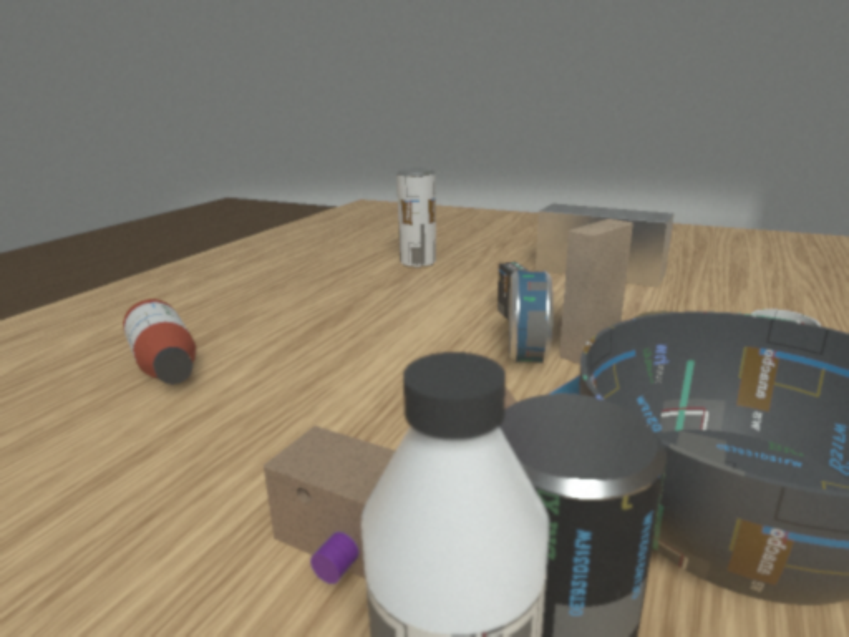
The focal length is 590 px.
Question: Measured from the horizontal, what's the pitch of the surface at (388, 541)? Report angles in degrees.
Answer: 63

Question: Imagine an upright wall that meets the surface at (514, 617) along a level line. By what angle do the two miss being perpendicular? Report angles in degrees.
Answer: 89

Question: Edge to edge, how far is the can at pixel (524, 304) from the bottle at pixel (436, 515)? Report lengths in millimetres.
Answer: 292

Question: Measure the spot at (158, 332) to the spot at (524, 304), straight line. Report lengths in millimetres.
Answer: 321

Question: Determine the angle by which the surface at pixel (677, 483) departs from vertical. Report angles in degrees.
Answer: 6

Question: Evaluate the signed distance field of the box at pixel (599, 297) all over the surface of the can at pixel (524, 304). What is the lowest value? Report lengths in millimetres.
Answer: 13

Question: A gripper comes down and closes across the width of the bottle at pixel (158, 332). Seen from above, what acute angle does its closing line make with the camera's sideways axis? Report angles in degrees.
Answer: 32

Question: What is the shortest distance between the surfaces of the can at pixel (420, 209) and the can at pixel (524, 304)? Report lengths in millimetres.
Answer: 264

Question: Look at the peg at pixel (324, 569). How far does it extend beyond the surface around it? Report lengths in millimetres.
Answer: 18

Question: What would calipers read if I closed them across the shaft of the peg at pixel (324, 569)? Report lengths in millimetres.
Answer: 19

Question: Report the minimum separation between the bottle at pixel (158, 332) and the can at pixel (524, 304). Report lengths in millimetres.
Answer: 277

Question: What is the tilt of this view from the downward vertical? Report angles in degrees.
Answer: 68

